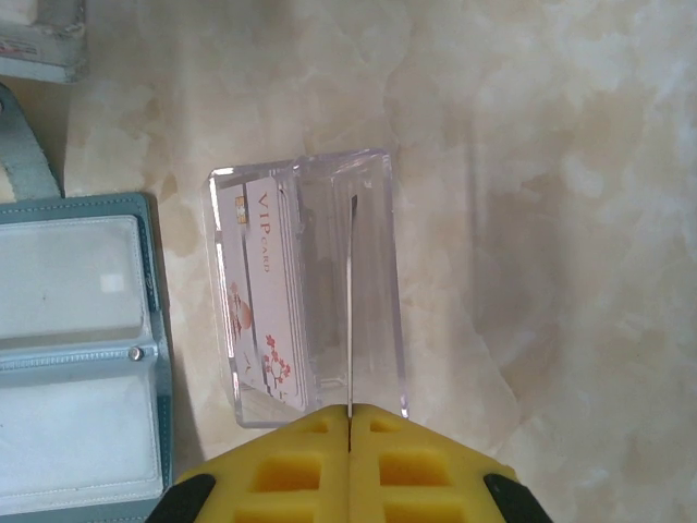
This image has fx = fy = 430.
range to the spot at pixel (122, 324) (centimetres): 20.1
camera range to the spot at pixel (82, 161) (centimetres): 20.4
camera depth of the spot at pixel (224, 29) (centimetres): 20.0
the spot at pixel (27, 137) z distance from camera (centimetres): 19.7
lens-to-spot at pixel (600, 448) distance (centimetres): 22.5
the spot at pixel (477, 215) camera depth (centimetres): 21.2
